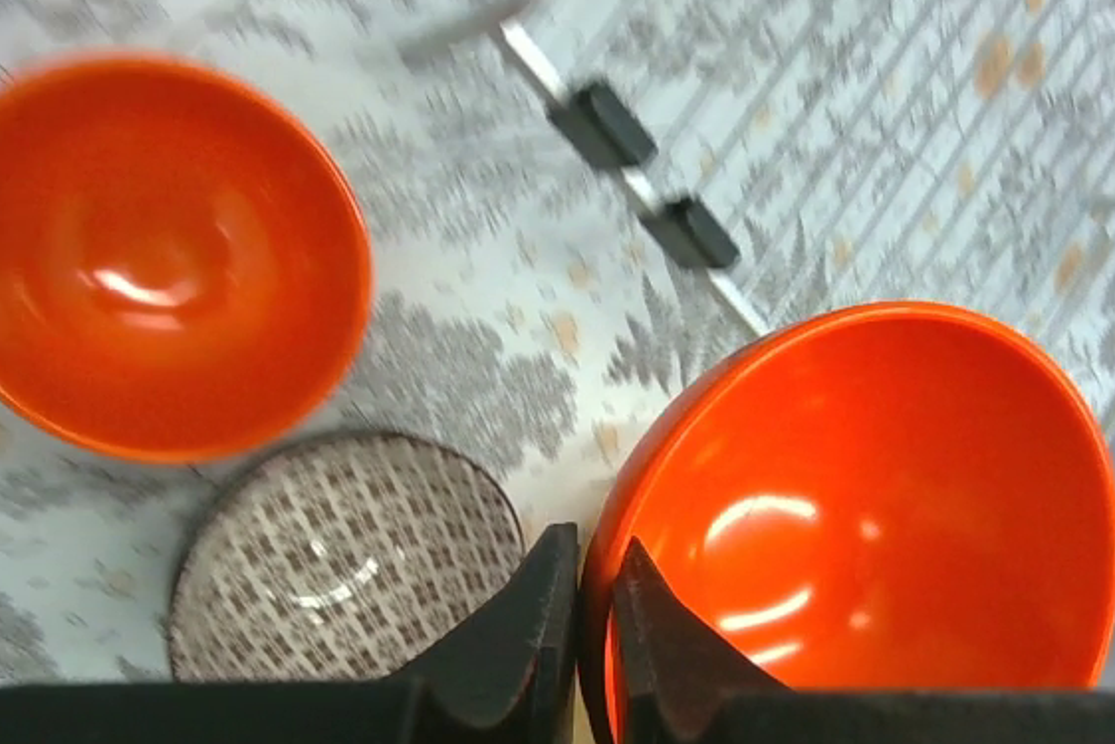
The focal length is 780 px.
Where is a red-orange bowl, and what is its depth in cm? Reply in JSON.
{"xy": [177, 245], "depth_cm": 24.2}
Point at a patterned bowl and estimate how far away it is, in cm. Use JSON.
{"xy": [354, 546], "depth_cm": 29.5}
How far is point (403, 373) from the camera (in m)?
0.318
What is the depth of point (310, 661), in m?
0.286
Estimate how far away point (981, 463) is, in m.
0.170
